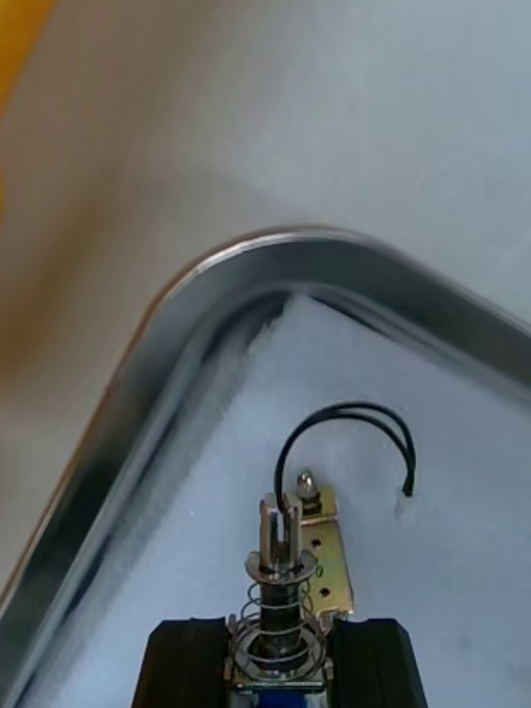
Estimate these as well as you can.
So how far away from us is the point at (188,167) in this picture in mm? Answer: 165 mm or so.
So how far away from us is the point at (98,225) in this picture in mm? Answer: 170 mm or so.
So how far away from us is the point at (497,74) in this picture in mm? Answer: 157 mm or so.
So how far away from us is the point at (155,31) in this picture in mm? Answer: 156 mm or so.
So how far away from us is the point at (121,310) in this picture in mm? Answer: 176 mm or so.
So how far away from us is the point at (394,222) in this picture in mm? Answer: 168 mm or so.
